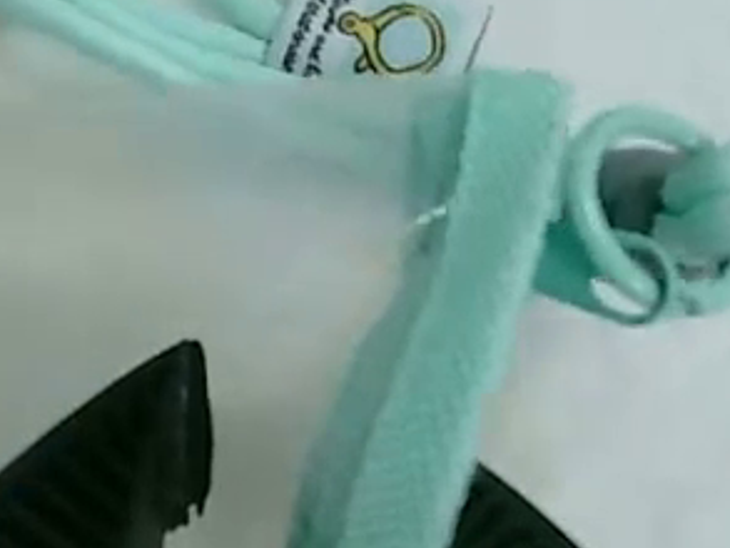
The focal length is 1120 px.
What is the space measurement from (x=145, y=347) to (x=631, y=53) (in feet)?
0.261

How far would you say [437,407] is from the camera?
0.351ft

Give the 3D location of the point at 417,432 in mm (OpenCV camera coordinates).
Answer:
(5, 15, 106)

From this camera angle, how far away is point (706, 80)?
0.520 feet

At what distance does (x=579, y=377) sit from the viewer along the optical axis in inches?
5.97

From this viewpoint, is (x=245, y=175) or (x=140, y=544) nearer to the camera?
(x=140, y=544)

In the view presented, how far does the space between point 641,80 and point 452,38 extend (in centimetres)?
2.7

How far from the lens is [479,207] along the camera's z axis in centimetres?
11.7

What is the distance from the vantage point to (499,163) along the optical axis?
0.119 meters

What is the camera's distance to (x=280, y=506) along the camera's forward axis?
150mm

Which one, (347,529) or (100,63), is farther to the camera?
(100,63)

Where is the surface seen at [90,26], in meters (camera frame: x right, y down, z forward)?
(-0.040, -0.036, 0.161)

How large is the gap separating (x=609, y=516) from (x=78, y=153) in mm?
88

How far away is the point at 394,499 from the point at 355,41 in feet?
0.255

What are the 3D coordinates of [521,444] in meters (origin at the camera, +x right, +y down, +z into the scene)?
(0.021, 0.022, 0.150)

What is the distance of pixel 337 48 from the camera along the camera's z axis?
0.522 ft

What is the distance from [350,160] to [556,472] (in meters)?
0.051

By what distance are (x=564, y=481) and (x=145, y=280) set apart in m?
0.063

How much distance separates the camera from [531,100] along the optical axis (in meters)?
0.121

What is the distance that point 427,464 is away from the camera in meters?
0.105
